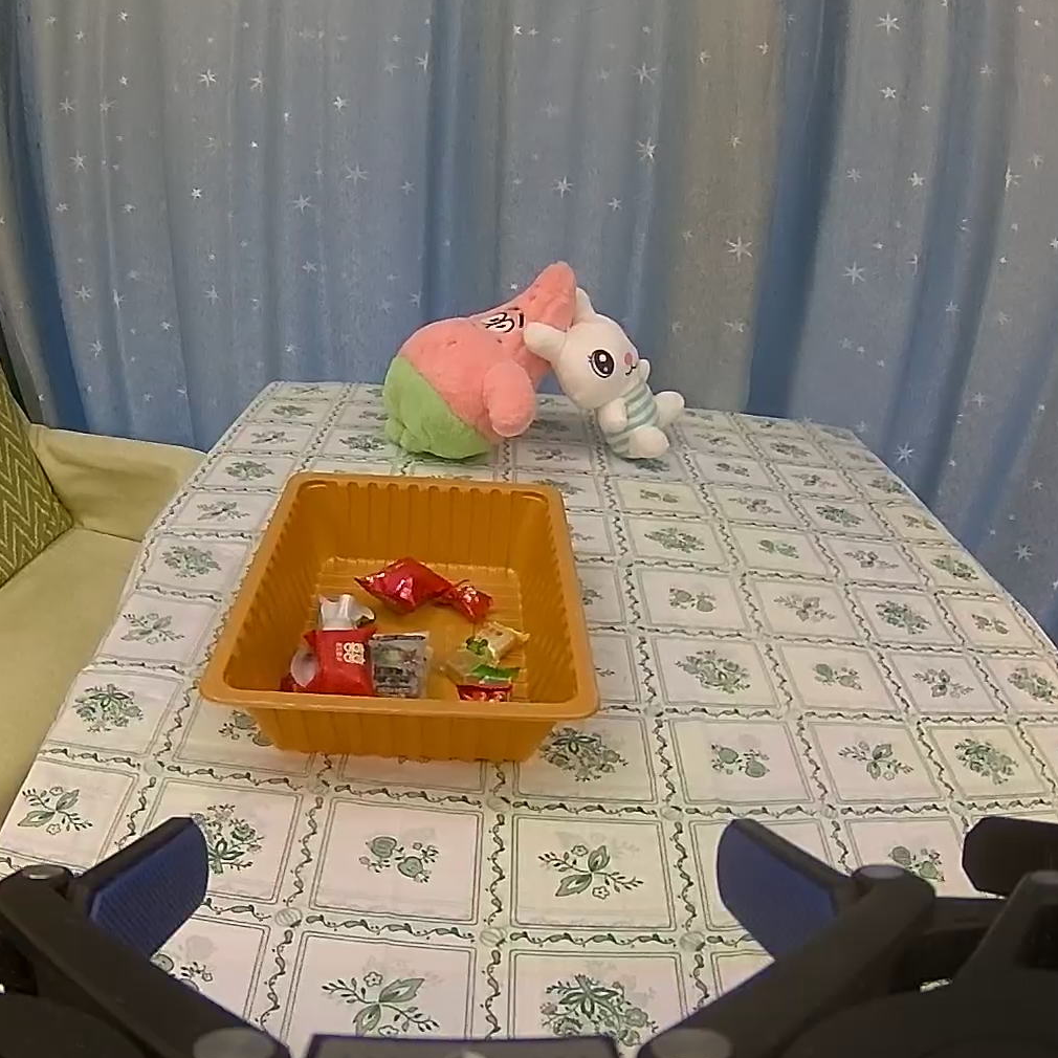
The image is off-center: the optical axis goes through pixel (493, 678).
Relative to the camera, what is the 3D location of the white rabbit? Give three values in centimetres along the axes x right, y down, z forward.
(12.9, -28.0, 74.8)
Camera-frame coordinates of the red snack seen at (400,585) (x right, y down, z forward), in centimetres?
(-4.5, -3.6, 55.7)
